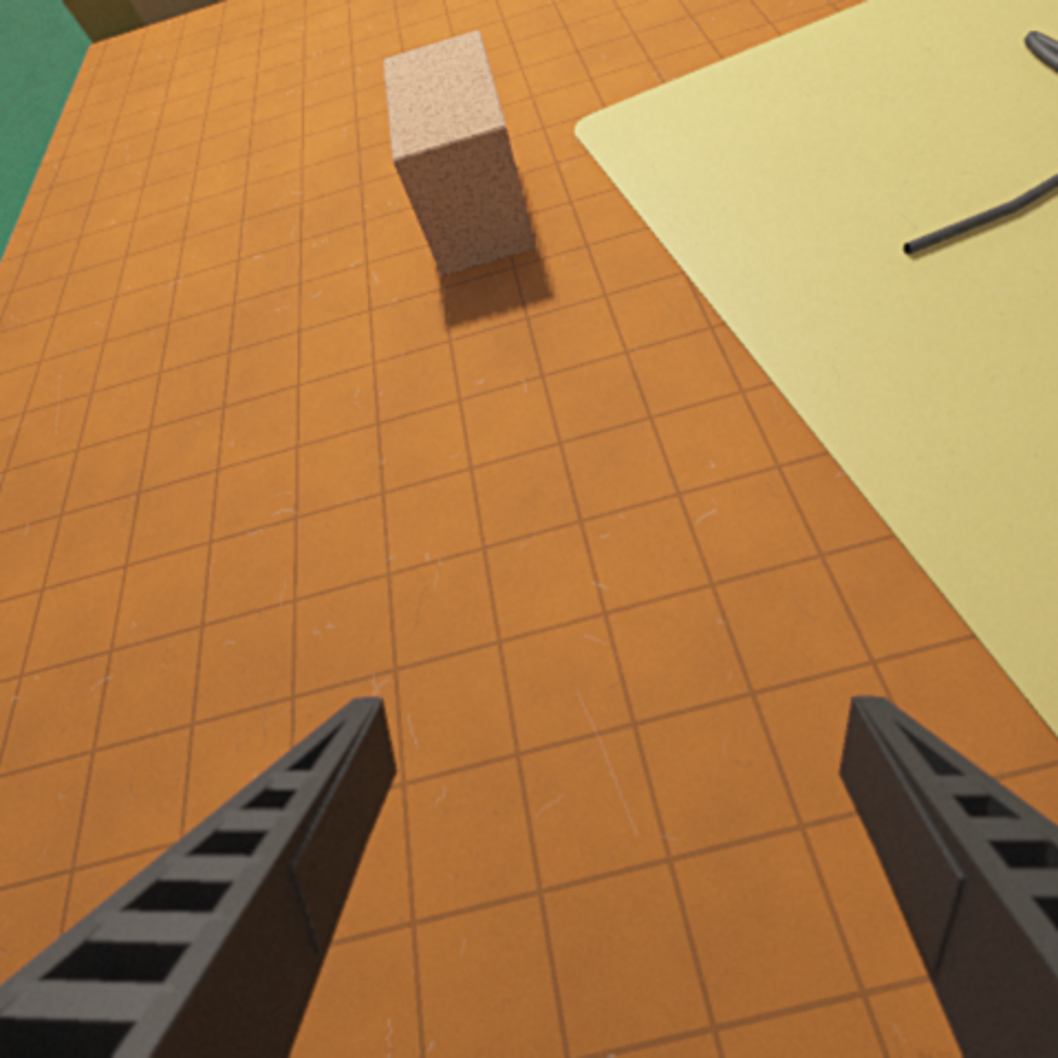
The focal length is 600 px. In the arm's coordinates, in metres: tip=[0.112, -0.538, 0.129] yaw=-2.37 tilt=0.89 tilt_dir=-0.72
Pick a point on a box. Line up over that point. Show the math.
Box: pixel (457, 153)
Going straight down, the gripper lands at: (636, 774)
Offset right in the picture ≈ -0.058 m
Offset up in the picture ≈ 0.226 m
Picture right, in the arm's axes = (cos(yaw), sin(yaw)) = (cos(-2.37), sin(-2.37)) = (-0.717, -0.697)
Picture up, in the arm's axes = (-sin(yaw), cos(yaw)) = (0.697, -0.717)
Move = offset right × picture right + offset up × picture up = -0.058 × (-0.717, -0.697) + 0.226 × (0.697, -0.717) = (0.199, -0.122) m
Goal = tip + move = (0.112, -0.538) + (0.199, -0.122) = (0.311, -0.660) m
Length of the move = √(0.199² + (-0.122)²) = 0.233 m
Lined up already (within 0.02 m)? 0.233 ≥ 0.02, so no
